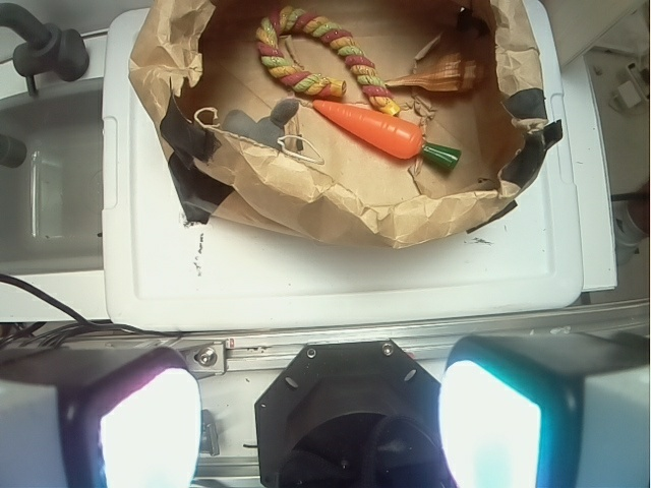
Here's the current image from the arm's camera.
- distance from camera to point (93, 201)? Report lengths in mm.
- About 297 millimeters
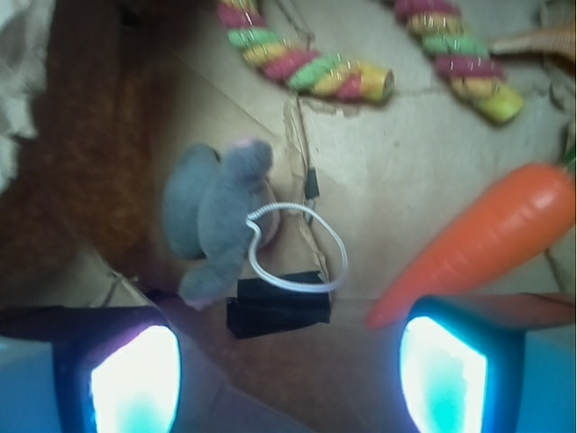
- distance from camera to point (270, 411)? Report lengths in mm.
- About 163 millimeters
